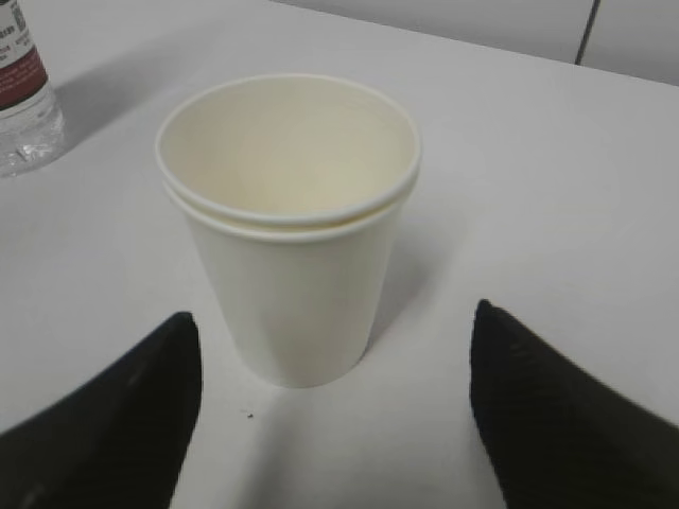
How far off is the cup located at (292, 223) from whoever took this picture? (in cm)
The camera is 12.2 cm from the cup located at (292, 223).
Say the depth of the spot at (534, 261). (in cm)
23.5 cm, roughly.
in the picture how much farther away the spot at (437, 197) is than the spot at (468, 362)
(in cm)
7.5 cm more distance.
